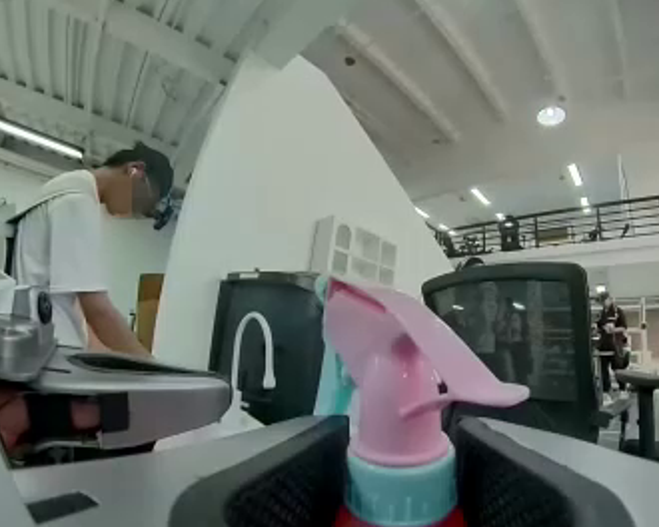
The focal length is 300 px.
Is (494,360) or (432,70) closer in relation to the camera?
(494,360)

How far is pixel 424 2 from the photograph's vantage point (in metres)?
3.819

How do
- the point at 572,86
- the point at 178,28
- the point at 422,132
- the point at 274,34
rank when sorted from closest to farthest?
the point at 274,34 < the point at 178,28 < the point at 572,86 < the point at 422,132

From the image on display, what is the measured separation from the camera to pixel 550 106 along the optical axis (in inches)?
147.44

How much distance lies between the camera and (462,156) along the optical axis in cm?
614.6

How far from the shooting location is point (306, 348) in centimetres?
127.0

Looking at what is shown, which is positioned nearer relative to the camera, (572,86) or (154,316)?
(154,316)

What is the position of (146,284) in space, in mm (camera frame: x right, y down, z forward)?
(-1444, 152, 2306)

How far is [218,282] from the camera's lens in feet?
5.404

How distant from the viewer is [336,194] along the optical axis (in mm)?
3181

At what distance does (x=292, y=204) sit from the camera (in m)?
2.762

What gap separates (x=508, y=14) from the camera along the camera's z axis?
3.497 meters

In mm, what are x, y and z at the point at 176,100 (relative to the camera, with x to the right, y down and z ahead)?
(-1461, -1485, 2603)

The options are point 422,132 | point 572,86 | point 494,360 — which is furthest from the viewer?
point 422,132

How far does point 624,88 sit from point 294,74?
5.406 m

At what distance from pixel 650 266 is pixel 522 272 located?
15.989 feet

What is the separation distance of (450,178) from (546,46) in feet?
11.001

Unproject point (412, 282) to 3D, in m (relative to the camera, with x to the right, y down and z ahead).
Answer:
(1.053, 0.243, 3.763)

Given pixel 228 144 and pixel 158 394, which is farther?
pixel 228 144

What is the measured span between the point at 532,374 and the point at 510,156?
616.4 centimetres

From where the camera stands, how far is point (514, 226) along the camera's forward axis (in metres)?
5.207

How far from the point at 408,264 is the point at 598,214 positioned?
142.38 inches

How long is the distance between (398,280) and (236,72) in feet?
8.982
